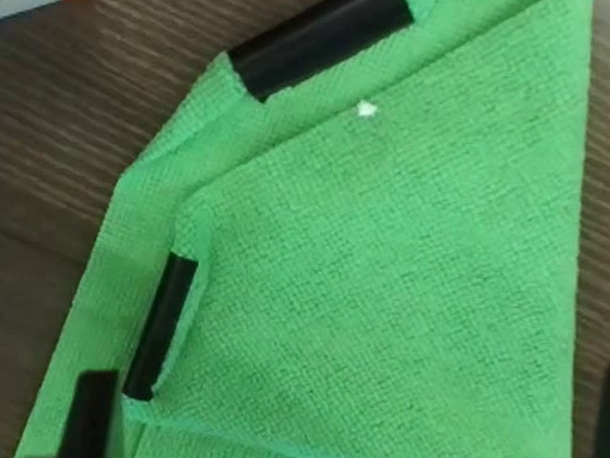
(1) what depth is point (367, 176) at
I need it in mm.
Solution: Around 281mm
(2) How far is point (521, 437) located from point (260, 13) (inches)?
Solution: Around 6.4in
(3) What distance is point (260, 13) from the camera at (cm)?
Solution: Around 27.1cm
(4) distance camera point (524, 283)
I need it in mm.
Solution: Around 287mm
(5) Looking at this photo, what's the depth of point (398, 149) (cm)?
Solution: Around 27.9cm
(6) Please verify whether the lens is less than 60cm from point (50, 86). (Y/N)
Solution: Y
